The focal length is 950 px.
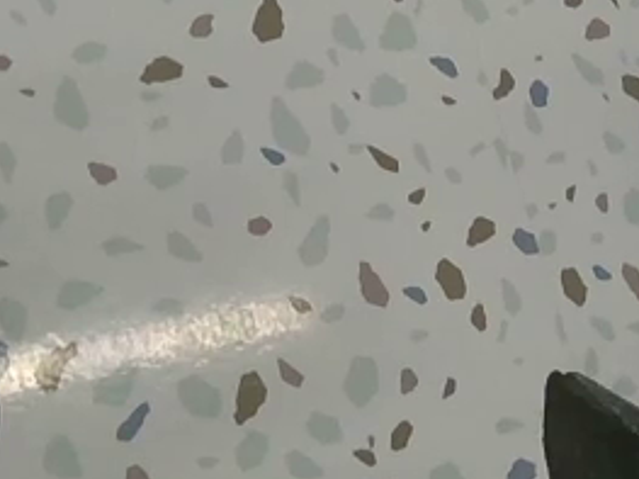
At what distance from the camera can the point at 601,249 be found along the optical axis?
18.32 inches

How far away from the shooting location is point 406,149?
1.399ft

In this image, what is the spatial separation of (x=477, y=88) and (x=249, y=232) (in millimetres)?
147

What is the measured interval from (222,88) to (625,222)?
220mm

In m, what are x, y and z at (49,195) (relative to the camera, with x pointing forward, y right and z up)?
(0.344, -0.098, 0.016)

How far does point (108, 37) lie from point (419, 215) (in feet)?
0.50

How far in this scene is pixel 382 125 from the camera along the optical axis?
16.67 inches

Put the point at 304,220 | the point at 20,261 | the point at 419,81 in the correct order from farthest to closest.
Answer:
the point at 419,81
the point at 304,220
the point at 20,261

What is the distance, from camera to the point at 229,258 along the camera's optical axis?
0.37m

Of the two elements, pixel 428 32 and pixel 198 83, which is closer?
pixel 198 83

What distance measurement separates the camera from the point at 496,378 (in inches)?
16.31

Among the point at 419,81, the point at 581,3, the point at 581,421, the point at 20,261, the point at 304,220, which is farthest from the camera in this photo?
the point at 581,3

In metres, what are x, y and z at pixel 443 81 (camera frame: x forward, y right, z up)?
(0.448, 0.059, 0.075)

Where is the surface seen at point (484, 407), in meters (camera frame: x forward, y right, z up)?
(0.407, 0.071, -0.072)

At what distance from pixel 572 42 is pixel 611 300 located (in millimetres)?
139

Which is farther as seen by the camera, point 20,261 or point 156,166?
point 156,166

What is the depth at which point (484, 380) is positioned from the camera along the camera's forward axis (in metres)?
0.41

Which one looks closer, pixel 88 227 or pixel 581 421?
pixel 581 421

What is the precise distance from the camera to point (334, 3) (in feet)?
1.41

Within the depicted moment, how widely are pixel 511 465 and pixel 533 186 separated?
0.439ft

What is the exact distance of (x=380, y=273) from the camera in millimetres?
401

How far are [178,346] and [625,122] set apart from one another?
0.912 ft

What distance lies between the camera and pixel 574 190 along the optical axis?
18.41 inches
